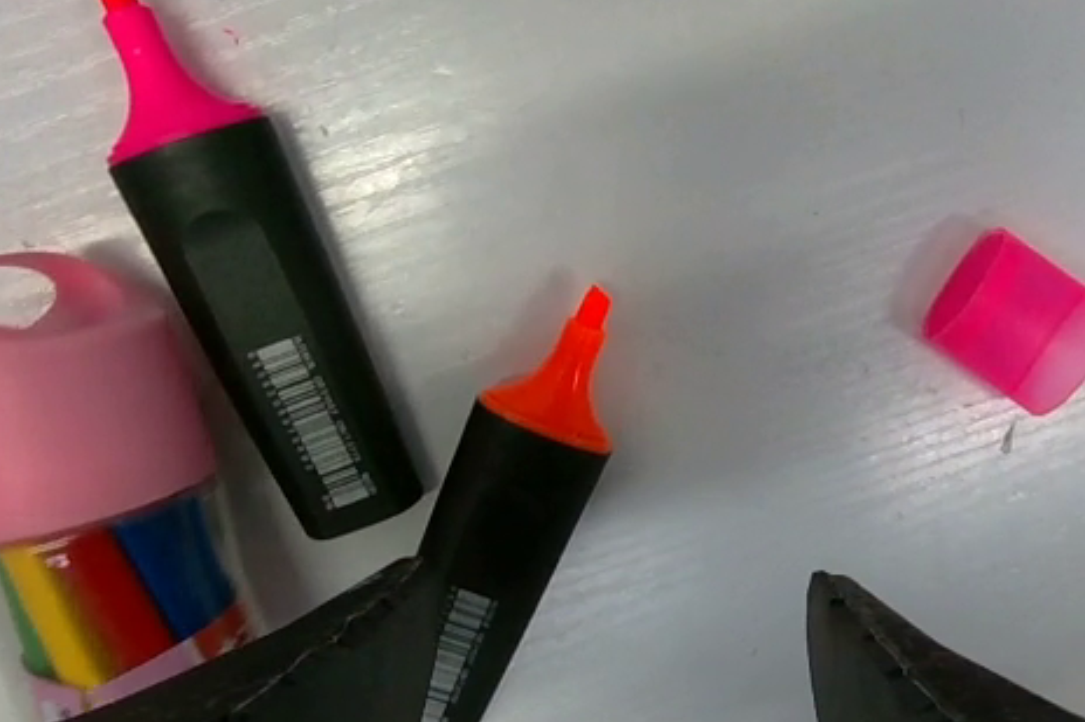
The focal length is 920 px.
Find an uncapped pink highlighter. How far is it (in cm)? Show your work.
Pixel: (258, 316)
Edges: (169, 283), (314, 211)
Size in pixels = √((314 − 169)² + (283 − 211)²) = 162 px
Physical size ≈ 2.7 cm
Depth = focal length × physical size / size in pixels = 920 × 2.7 / 162 = 15.3 cm
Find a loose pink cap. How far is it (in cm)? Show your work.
Pixel: (1023, 321)
Edges: (981, 381), (1059, 267)
Size in pixels = √((1059 − 981)² + (381 − 267)²) = 138 px
Physical size ≈ 2.7 cm
Depth = focal length × physical size / size in pixels = 920 × 2.7 / 138 = 18.0 cm
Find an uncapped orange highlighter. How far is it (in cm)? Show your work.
Pixel: (510, 531)
Edges: (443, 487), (567, 542)
Size in pixels = √((567 − 443)² + (542 − 487)²) = 136 px
Physical size ≈ 2.6 cm
Depth = focal length × physical size / size in pixels = 920 × 2.6 / 136 = 17.6 cm
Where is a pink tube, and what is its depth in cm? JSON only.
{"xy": [59, 445], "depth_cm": 14.7}
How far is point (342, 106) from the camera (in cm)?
16.3
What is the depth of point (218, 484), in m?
0.179
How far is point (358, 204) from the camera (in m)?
0.168
